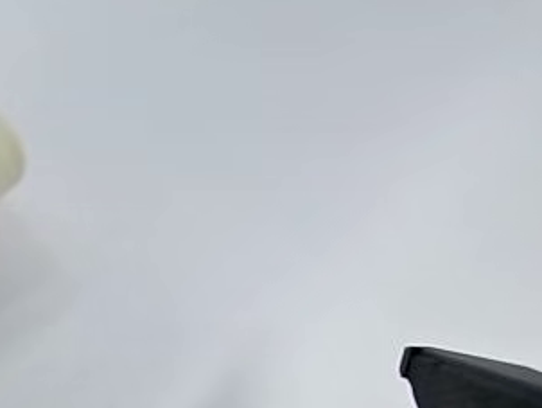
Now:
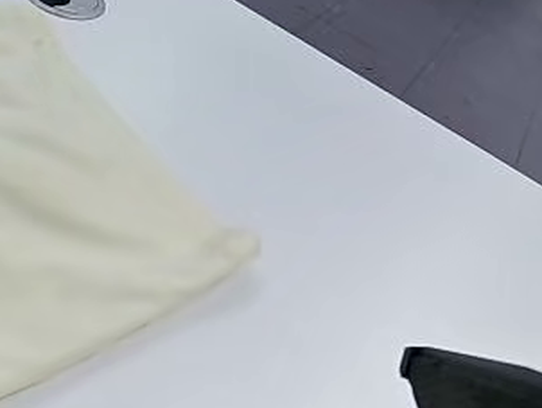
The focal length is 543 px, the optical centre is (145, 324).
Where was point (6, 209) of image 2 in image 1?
out of view
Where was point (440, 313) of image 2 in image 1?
out of view
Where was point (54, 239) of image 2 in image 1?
out of view
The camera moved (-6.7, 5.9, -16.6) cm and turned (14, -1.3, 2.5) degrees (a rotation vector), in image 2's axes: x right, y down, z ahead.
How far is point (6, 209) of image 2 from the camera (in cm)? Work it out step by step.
Match in image 1: out of view, so can't triangulate
Depth by eye: about 26.3 cm
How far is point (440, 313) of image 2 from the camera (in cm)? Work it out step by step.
Match in image 1: out of view, so can't triangulate
Depth by eye: about 29.8 cm
